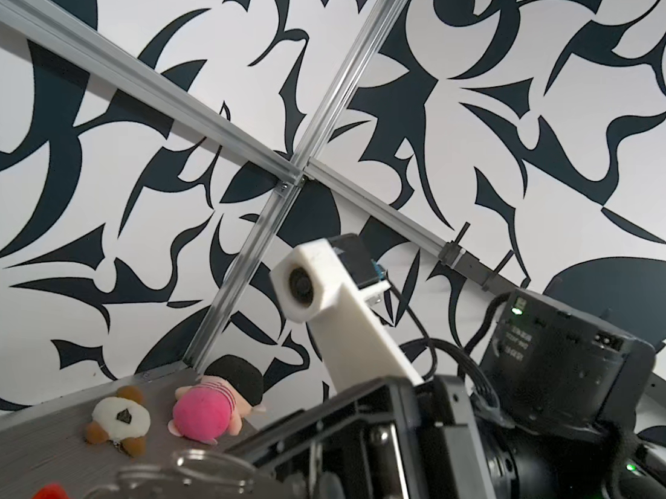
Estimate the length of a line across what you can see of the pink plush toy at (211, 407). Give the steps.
True size ≈ 17.3 cm
Opposite edges: (176, 435), (259, 372)
Size in the image = √((259 − 176)² + (435 − 372)²) = 104 px
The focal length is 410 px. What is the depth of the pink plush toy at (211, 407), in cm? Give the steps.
Depth = focal length × true size / size in the image = 410 × 17.3 / 104 = 68.2 cm
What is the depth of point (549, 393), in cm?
19.1
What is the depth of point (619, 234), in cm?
63.4
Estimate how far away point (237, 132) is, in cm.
56.0
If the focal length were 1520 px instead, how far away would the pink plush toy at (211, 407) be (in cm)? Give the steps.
Depth = focal length × true size / size in the image = 1520 × 17.3 / 104 = 252.8 cm
